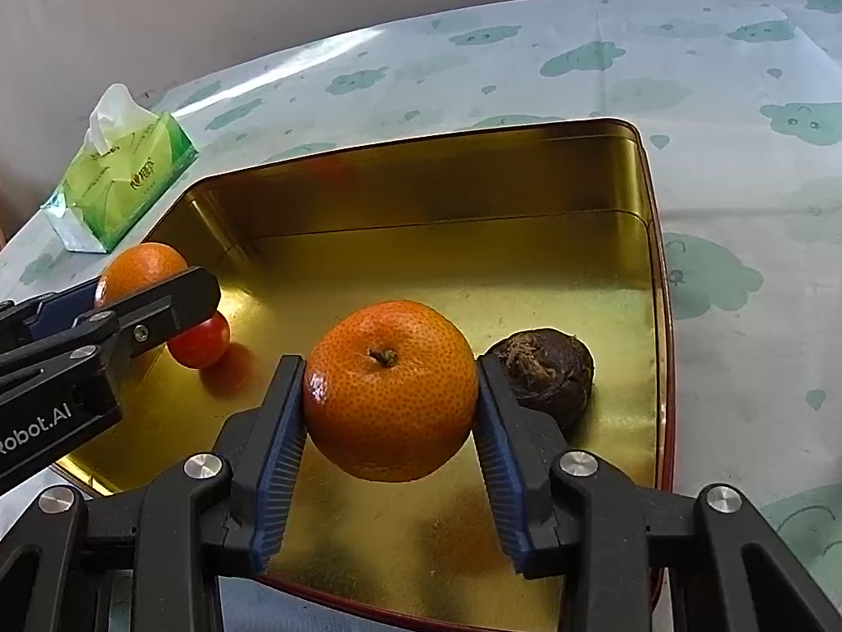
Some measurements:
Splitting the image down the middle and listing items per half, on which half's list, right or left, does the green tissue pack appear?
Left.
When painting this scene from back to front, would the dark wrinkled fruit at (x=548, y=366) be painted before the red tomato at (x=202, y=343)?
No.
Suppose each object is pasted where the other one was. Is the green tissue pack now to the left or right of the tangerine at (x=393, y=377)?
Right.
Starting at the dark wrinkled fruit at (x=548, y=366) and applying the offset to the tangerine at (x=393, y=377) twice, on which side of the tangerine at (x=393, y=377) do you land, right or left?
Left.
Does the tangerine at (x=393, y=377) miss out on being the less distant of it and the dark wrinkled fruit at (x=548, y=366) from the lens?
No.
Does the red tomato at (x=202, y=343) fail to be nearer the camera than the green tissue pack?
No.
